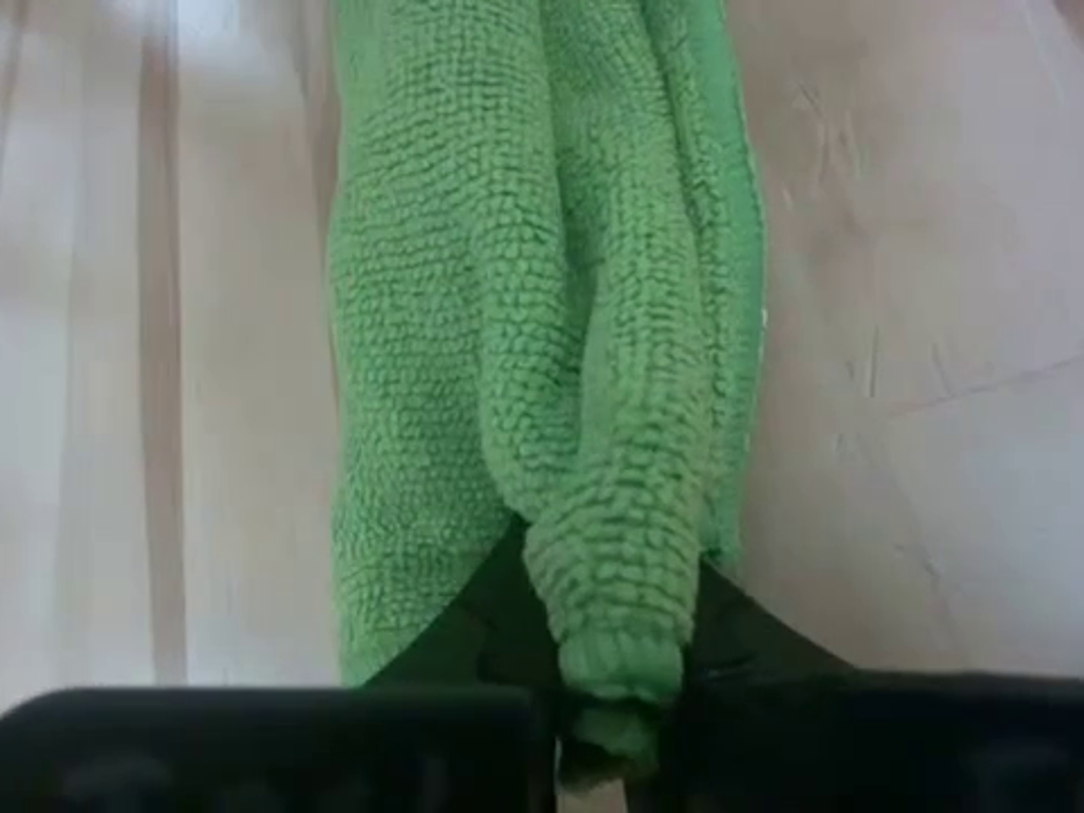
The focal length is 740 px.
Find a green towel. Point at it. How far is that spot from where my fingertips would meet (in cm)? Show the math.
Where the fingertips would meet: pixel (565, 534), depth ≈ 10.9 cm
Green towel: pixel (549, 215), depth ≈ 11.1 cm
Ahead = object depth − fingertip depth = 11.1 − 10.9 = 0.2 cm
Right of the fingertips ≈ -0.2 cm
Down from the fingertips ≈ -4.8 cm
Straight-line distance = √(ahead² + right² + down²) = √(0.2² + (-0.2)² + (-4.8)²) = 4.8 cm
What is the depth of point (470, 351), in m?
0.114
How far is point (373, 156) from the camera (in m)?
0.122
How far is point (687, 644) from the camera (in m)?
0.070
